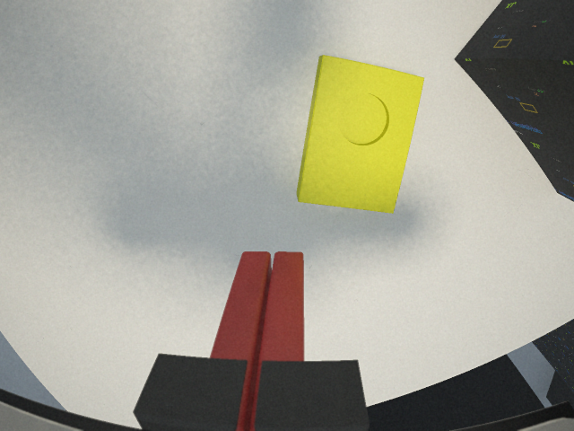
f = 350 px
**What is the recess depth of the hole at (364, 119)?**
0.4 cm.

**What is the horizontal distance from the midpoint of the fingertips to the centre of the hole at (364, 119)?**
6.3 cm.

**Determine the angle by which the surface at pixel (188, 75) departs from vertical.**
90°.

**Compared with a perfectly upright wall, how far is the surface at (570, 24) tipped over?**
0°.

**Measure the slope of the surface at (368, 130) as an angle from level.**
0°.

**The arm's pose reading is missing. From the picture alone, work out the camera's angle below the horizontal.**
67°.

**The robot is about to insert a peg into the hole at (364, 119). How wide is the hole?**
2.2 cm.

